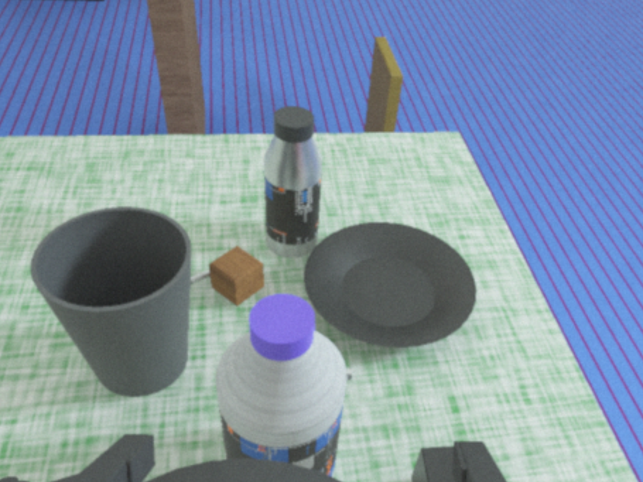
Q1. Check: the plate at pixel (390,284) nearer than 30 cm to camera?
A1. No

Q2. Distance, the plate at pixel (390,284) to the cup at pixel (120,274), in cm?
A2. 20.8 cm

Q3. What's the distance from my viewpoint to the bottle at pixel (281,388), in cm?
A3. 27.7 cm

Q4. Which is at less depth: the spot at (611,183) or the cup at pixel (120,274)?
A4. The cup at pixel (120,274)

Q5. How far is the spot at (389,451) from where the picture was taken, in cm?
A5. 38.3 cm

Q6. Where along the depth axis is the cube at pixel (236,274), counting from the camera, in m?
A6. 0.455 m

